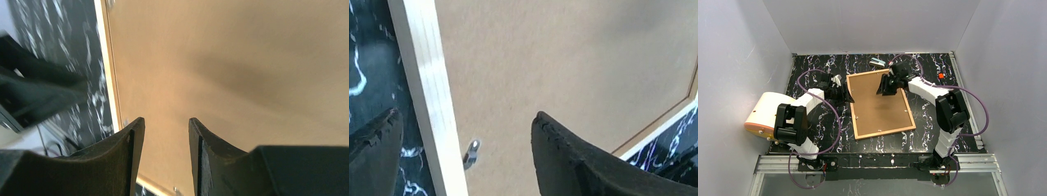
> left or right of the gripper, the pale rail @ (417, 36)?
The answer is left.
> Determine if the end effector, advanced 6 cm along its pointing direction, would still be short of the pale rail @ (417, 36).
no
